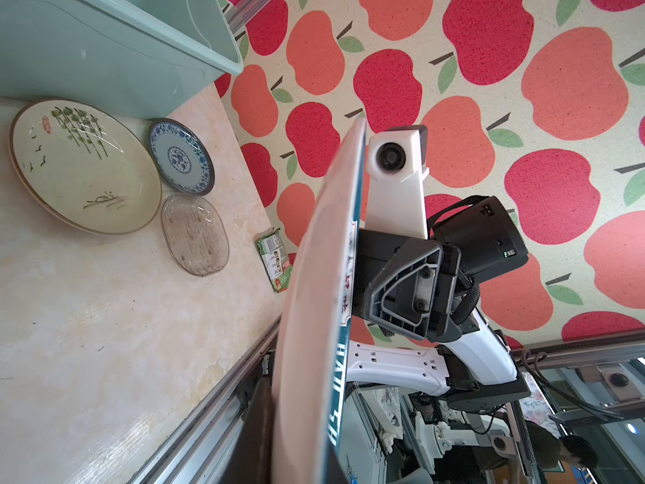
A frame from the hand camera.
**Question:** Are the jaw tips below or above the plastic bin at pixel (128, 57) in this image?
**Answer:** The jaw tips appear below the plastic bin at pixel (128, 57) in the image.

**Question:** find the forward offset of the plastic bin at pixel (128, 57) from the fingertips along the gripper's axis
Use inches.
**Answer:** Depth-wise, along the approach, the plastic bin at pixel (128, 57) lies in front of the fingers by 12.8 inches.

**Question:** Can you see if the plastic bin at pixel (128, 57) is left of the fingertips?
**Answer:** yes

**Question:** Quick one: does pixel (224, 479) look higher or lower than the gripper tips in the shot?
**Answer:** Pixel (224, 479) is lower in the shot.

